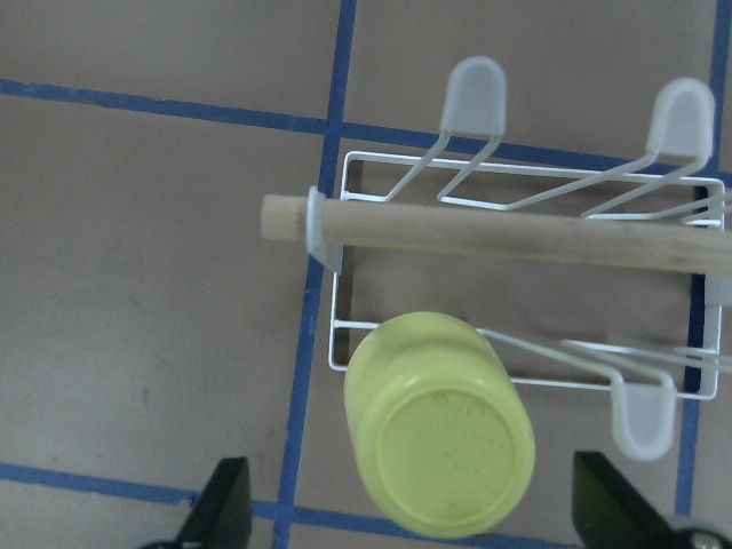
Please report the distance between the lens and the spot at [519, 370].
32.1 centimeters
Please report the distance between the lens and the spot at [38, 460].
32.3 centimeters
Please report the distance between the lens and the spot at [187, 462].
32.2 centimeters
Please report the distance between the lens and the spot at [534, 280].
32.4 centimeters
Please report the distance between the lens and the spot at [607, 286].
32.3 centimeters
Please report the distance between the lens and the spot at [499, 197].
32.6 centimeters
